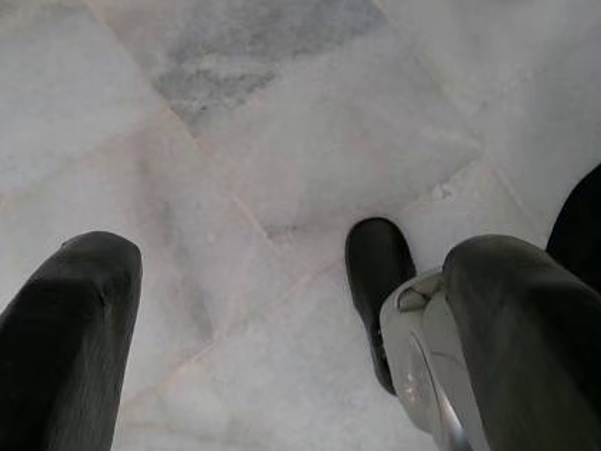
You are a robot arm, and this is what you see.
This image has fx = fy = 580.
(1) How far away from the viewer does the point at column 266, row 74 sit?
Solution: Estimated at 24.8 in.
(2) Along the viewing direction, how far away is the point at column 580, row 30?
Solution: Roughly 24.6 in from the viewpoint.
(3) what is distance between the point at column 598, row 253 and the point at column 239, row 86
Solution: Somewhere around 16.8 in.
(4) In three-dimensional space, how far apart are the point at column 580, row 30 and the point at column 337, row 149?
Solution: Just about 11.0 in.
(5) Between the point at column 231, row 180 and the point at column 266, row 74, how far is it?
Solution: It comes to 4.8 in.
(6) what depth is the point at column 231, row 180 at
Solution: Its depth is about 25.2 in.
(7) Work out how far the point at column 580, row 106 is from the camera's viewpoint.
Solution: Its depth is about 24.7 in.
